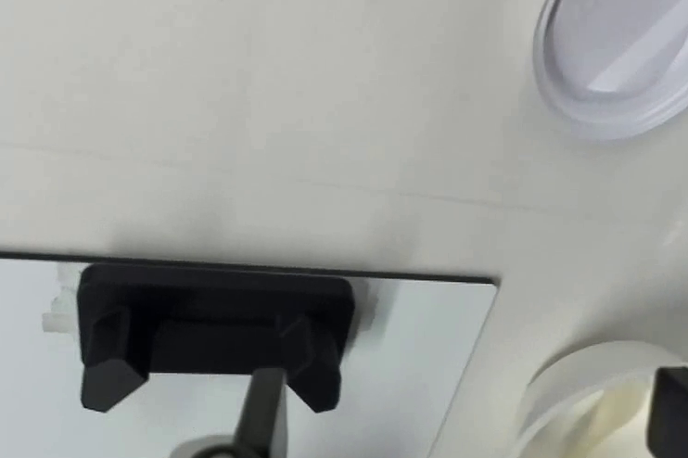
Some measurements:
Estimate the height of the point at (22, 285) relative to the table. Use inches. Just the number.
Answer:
0.0
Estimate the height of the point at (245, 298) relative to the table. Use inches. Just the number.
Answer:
0.8
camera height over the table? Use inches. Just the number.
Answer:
11.1
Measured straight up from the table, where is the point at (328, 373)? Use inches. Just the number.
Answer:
1.9
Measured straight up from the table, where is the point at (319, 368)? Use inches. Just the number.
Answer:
1.9
